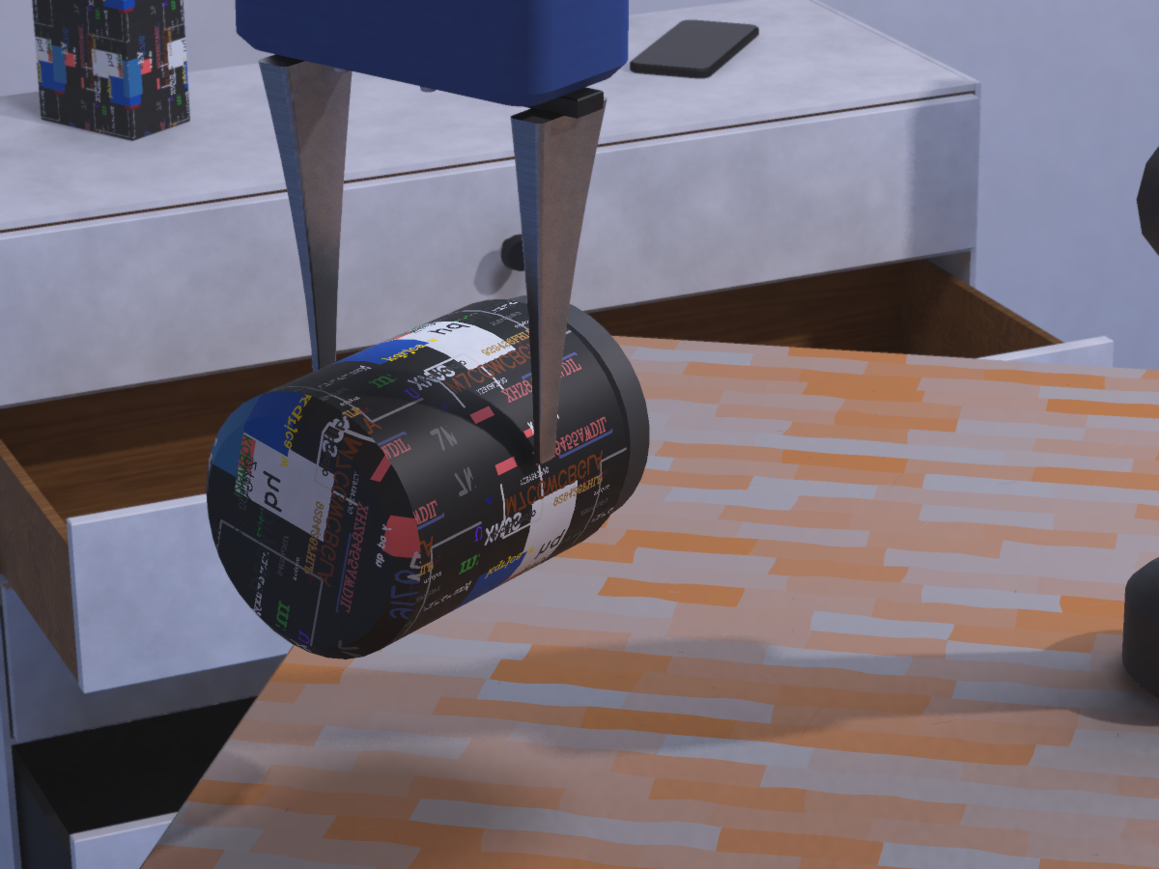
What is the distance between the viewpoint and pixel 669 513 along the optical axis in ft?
4.602

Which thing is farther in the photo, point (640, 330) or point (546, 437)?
point (640, 330)

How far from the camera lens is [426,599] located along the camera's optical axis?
3.490ft

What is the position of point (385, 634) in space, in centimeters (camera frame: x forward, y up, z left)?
(106.7, -6.2, 6.0)

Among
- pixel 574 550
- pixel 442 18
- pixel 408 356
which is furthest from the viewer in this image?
pixel 574 550

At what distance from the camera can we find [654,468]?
56.94 inches

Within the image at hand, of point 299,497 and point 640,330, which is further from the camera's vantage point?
point 640,330

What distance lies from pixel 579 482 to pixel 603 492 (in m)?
0.017

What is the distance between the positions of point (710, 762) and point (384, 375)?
0.684ft

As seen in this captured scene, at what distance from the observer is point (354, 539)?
1058 mm

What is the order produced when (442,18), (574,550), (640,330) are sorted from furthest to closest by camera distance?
(640,330), (574,550), (442,18)

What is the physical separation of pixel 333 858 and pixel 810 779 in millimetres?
168

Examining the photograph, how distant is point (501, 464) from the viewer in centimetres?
108.1

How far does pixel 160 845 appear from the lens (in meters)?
1.150

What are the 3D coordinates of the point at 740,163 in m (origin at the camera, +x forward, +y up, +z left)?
(2.618, 0.205, -0.121)

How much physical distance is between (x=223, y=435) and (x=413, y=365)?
0.063m

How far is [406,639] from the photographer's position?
129.5 centimetres

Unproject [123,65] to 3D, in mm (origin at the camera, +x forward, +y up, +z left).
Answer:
(2564, 273, 337)

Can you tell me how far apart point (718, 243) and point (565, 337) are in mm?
1516

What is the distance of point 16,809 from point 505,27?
66.05 inches

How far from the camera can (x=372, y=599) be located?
3.480 feet

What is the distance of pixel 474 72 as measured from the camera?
40.28 inches
